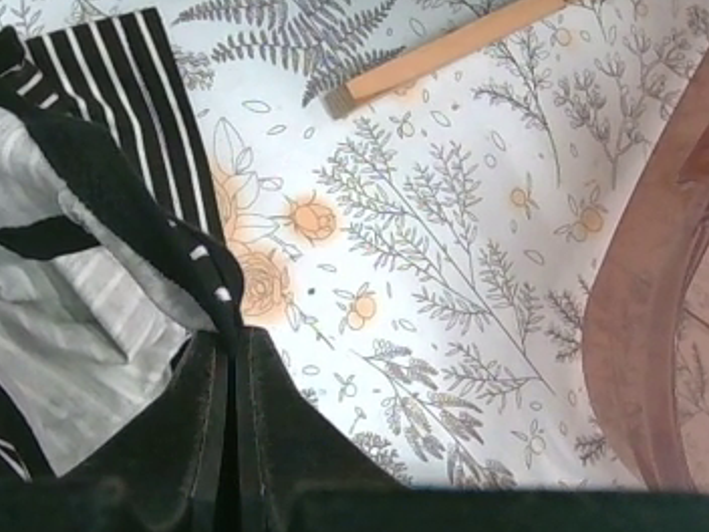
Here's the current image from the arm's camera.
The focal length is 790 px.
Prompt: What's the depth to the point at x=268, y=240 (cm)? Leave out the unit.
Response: 34.0

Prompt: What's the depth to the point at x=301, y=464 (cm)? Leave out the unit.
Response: 8.3

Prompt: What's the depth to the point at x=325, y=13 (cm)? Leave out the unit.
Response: 36.1

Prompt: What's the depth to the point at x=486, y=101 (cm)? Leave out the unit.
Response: 39.1

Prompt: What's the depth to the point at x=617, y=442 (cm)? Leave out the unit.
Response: 34.2

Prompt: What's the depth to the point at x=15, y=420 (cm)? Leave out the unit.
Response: 25.6

